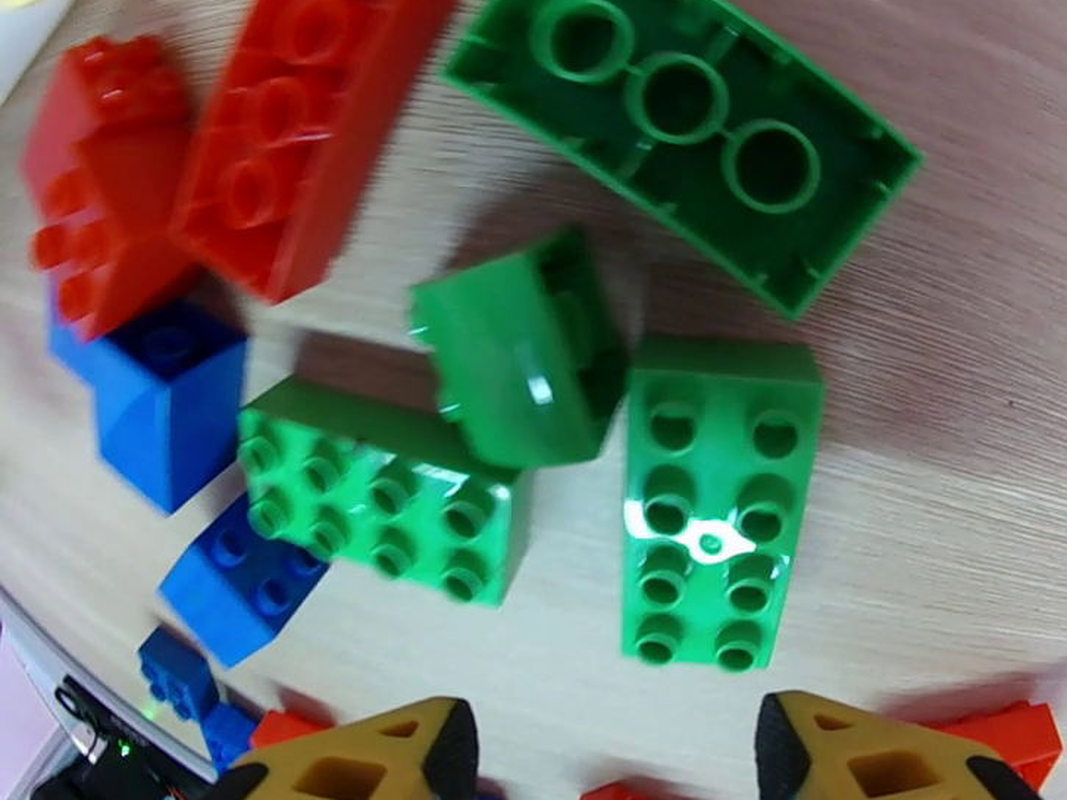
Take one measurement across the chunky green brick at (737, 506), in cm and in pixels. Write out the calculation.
True size ≈ 3.0 cm
Edge pixels: (624, 499), (802, 510)
Size in the image = √((802 - 624)² + (510 - 499)²) = 178 px
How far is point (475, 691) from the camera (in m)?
0.167
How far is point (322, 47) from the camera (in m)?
0.080
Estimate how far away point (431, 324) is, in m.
0.094
